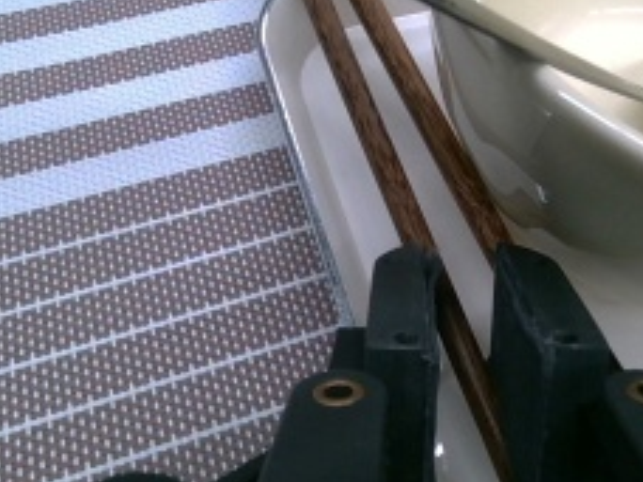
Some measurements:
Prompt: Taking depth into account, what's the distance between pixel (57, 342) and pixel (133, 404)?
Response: approx. 2.2 centimeters

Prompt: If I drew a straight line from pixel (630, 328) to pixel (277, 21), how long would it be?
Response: approx. 11.1 centimeters

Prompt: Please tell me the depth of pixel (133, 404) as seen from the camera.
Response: approx. 12.6 centimeters

